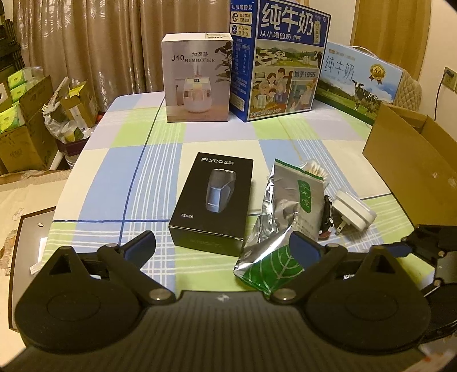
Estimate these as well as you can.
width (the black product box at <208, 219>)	0.08 meters
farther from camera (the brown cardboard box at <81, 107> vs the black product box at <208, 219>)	the brown cardboard box
